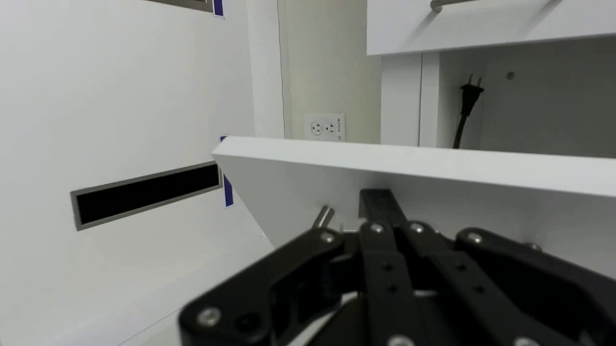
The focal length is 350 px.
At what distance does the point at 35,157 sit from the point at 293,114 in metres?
0.537

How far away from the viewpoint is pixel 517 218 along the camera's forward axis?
0.151 metres

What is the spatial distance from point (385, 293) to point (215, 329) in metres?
0.041

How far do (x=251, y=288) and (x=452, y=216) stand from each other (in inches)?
4.23

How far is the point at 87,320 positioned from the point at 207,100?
0.506m

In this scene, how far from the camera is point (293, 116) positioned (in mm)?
906

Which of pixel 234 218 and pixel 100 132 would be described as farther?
pixel 234 218

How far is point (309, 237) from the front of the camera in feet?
0.393

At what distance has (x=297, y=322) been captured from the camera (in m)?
0.109

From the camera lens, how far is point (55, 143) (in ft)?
1.915

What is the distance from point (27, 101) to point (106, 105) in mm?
116

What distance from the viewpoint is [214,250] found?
90.2cm

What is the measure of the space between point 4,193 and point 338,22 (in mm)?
693

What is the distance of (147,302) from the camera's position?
0.721 meters

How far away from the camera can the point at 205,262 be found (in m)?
0.875

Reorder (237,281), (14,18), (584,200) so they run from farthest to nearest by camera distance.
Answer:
1. (14,18)
2. (584,200)
3. (237,281)

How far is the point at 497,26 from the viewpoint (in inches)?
12.95

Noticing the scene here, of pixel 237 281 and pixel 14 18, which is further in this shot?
pixel 14 18

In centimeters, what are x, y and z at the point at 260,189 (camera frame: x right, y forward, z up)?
(-3.1, 21.2, -0.9)

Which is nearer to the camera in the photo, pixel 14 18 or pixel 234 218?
pixel 14 18

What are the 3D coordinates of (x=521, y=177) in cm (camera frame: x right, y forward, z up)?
(8.5, 14.2, -0.1)

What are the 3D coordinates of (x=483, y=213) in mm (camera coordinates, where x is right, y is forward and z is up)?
(76, 156, -17)

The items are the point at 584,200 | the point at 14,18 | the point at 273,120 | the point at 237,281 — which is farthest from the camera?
the point at 273,120
